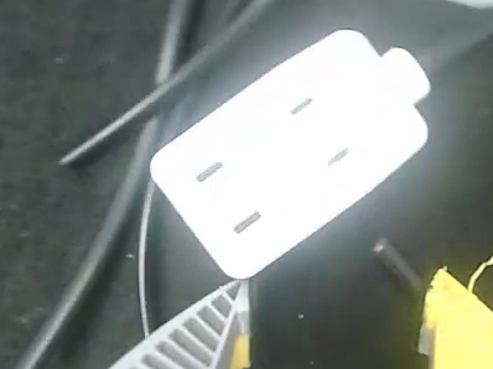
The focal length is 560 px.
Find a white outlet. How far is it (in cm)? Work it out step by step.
Location: (290, 154)
Edges: (188, 226), (416, 62)
Apparent size = √((416 - 188)² + (226 - 62)²) = 281 px
Physical size ≈ 5.8 cm
Depth = focal length × physical size / apparent size = 560 × 5.8 / 281 = 11.6 cm
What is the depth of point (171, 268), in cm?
13.2
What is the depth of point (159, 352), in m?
0.101
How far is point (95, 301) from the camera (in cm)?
13.1
